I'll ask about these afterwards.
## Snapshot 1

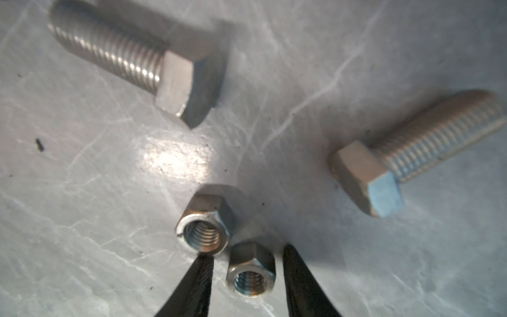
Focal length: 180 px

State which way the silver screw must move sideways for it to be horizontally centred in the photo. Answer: Left.
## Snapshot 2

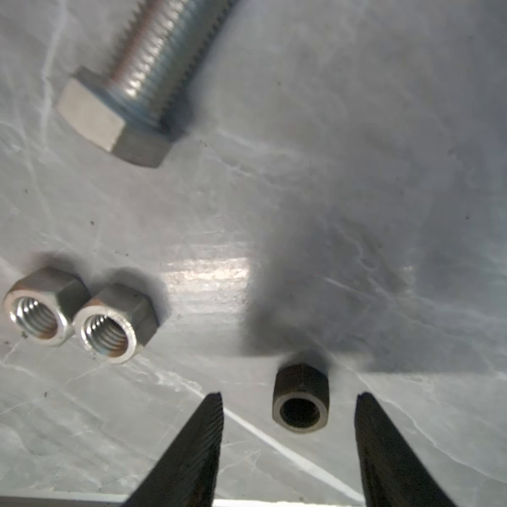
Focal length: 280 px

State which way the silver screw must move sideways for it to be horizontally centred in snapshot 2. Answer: Right.
